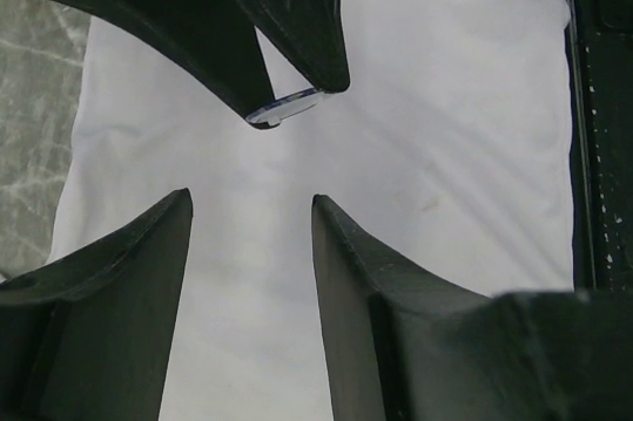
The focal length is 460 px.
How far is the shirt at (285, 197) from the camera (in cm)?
37.8
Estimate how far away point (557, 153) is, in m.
0.37
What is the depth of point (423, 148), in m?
0.38
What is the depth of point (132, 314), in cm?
9.0
